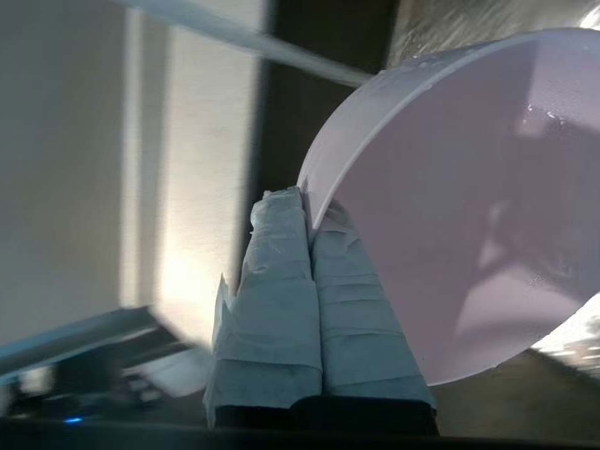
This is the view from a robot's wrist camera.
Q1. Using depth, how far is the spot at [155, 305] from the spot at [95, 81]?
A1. 29 cm.

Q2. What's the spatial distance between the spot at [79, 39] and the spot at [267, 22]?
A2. 20 cm.

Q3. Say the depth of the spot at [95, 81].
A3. 43 cm.

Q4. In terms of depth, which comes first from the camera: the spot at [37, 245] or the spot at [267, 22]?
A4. The spot at [267, 22].

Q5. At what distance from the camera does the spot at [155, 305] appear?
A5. 53 cm.

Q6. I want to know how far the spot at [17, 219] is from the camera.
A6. 42 cm.

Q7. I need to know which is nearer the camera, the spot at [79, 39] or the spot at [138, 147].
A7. The spot at [79, 39].

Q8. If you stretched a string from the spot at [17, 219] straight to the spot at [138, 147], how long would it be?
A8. 16 cm.

